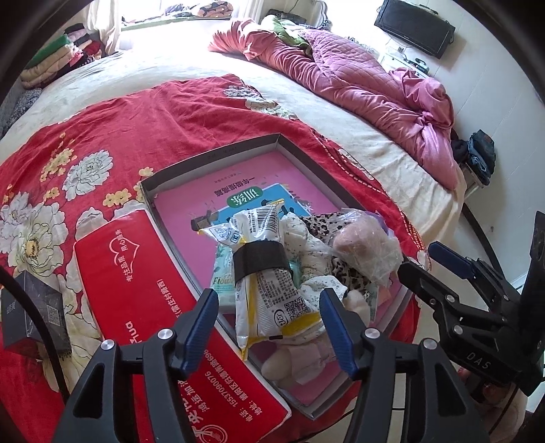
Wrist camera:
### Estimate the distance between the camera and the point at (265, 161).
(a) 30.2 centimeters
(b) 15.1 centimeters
a

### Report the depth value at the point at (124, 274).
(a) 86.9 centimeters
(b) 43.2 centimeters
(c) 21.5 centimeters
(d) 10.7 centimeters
d

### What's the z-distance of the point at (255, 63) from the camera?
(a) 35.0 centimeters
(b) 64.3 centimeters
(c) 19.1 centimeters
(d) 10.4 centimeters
b

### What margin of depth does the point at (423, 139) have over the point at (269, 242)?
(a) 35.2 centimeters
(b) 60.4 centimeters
a

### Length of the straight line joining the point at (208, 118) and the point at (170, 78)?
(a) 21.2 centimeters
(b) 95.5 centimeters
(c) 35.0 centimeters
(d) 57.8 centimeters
c

